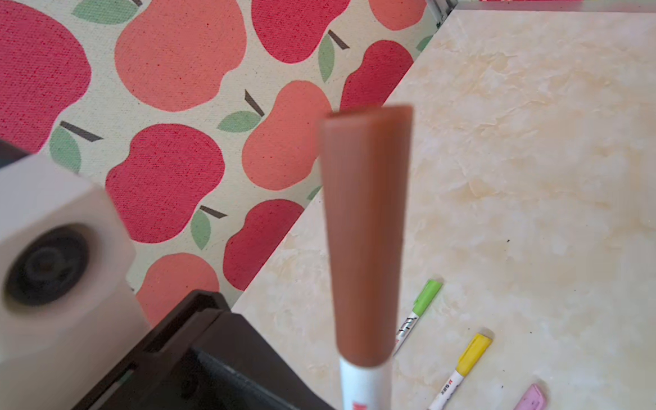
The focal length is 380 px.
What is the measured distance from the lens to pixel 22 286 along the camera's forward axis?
0.084 meters

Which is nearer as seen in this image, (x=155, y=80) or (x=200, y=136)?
(x=155, y=80)

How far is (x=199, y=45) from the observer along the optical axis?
0.558 metres

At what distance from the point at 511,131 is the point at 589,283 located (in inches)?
7.84

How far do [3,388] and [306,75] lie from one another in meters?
0.591

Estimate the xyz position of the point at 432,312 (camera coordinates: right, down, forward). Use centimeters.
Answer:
(11.5, 10.9, 39.2)

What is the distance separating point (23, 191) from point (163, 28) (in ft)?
1.693

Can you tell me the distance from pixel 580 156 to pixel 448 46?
31.3 centimetres

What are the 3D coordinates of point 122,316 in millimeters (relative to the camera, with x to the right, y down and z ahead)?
(-69, 36, 134)

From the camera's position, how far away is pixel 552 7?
19.69 inches

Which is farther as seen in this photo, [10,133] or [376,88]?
[376,88]

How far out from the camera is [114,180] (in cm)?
56.7

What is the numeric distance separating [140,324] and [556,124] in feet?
1.417

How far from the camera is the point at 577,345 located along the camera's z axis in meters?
0.287

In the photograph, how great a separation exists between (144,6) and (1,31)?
14.9cm

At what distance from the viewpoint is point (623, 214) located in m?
0.309

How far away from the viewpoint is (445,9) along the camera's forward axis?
0.688 m

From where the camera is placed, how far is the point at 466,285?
1.248 feet

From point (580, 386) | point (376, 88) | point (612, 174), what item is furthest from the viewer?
point (376, 88)

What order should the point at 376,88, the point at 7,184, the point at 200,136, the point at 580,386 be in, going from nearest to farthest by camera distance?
1. the point at 7,184
2. the point at 580,386
3. the point at 200,136
4. the point at 376,88

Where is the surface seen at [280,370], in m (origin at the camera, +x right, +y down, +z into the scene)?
(-0.015, 0.054, 0.130)

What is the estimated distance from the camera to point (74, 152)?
535 mm

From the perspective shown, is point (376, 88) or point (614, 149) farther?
point (376, 88)
